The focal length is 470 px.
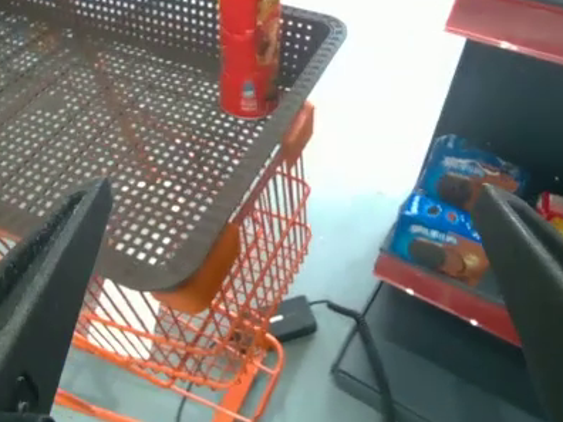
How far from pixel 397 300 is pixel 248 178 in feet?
2.663

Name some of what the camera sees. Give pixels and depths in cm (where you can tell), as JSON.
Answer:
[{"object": "red chip can", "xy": [249, 33], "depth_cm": 39.4}, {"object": "brown perforated basket", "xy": [13, 120], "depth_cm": 45.5}, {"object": "orange wire cart", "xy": [226, 331]}]

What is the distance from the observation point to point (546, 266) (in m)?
0.099

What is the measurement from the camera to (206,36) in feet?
1.688

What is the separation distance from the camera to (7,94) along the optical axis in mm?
478

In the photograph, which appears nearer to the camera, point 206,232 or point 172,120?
point 206,232

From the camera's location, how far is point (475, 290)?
672mm

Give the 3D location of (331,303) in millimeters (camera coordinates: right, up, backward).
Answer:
(117, -215, -1095)

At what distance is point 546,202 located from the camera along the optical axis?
2.175 feet

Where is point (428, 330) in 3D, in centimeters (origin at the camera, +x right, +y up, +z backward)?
(31.2, -25.4, -101.0)

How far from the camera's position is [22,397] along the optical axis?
79mm

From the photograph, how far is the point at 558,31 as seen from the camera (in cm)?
40.5

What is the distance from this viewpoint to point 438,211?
0.639m

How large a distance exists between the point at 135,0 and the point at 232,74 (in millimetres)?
191

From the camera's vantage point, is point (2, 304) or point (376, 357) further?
point (376, 357)

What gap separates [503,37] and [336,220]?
3.049 feet

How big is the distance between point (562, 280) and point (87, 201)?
0.107m

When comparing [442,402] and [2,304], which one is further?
[442,402]
